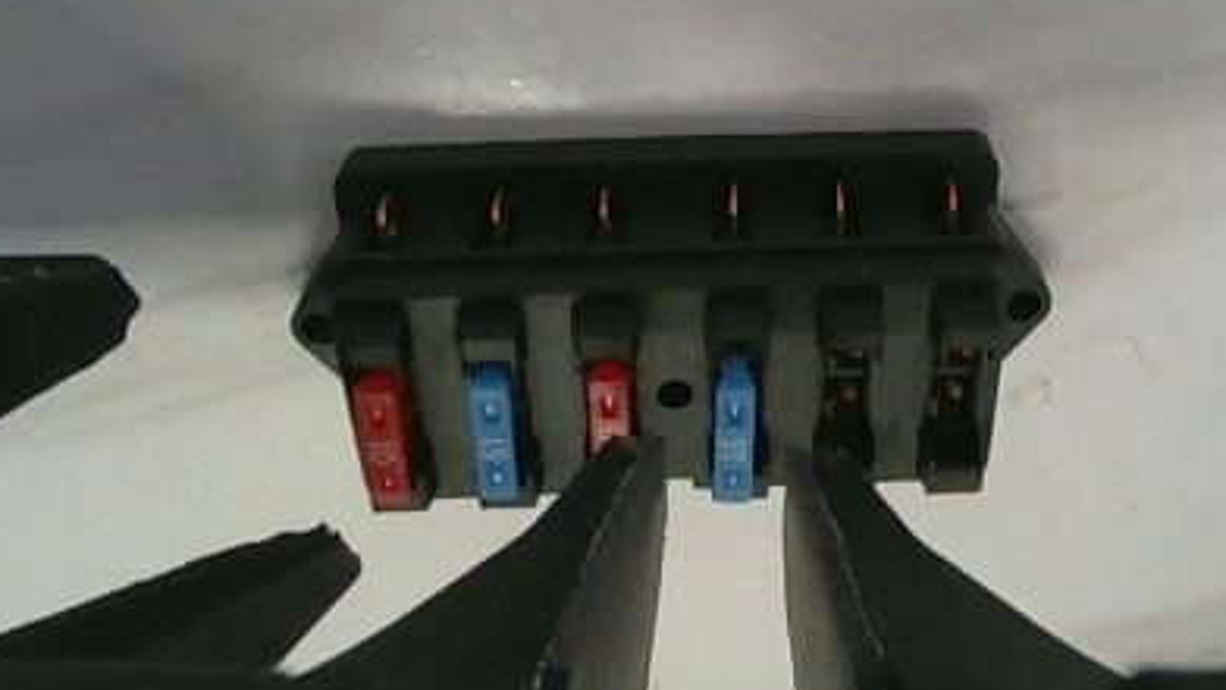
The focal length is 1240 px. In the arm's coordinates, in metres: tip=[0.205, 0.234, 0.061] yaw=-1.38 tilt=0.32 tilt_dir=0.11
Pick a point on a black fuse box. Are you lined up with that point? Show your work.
Black fuse box: at (669, 315)
Spot straight below the gripper: (700, 373)
Error right in the image ≈ -0.005 m
Error up in the image ≈ 0.007 m
Image right, in the arm's axes = (cos(yaw), sin(yaw)) = (cos(-1.38), sin(-1.38)) = (0.190, -0.982)
Image up, in the arm's axes = (-sin(yaw), cos(yaw)) = (0.982, 0.190)
Move = error right × image right + error up × image up = -0.005 × (0.190, -0.982) + 0.007 × (0.982, 0.190) = (0.006, 0.006) m
Target = tip + move = (0.205, 0.234) + (0.006, 0.006) = (0.211, 0.240) m
Distance to move = √(0.006² + 0.006²) = 0.008 m
Lined up (within 0.02 m)? 0.008 < 0.02, so yes
